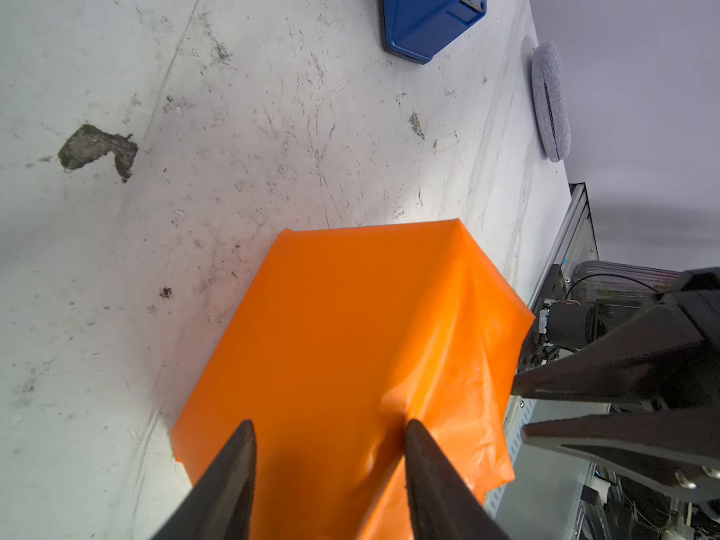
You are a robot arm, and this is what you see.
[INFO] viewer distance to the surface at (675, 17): 43.8 centimeters
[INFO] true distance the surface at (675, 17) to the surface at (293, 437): 65.8 centimeters
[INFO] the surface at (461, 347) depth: 10.9 centimeters
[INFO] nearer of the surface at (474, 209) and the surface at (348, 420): the surface at (348, 420)
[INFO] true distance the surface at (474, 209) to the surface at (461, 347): 30.2 centimeters
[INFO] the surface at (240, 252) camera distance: 18.7 centimeters
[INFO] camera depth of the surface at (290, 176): 20.9 centimeters
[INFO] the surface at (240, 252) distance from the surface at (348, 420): 13.1 centimeters
